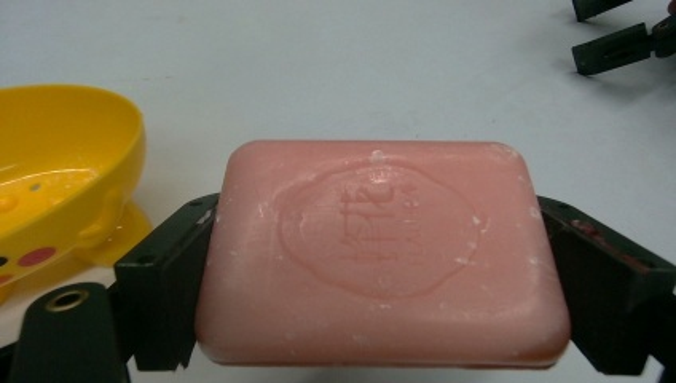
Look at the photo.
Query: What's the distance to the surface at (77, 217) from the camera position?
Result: 11.3 centimetres
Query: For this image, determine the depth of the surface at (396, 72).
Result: 24.2 centimetres
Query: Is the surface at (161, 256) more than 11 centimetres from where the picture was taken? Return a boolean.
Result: false
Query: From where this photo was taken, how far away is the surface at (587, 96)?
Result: 23.9 centimetres
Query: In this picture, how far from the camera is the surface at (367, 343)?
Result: 6.5 centimetres
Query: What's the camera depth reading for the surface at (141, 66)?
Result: 23.2 centimetres
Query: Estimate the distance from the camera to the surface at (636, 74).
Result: 25.6 centimetres
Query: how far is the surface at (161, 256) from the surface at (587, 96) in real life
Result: 28.2 centimetres
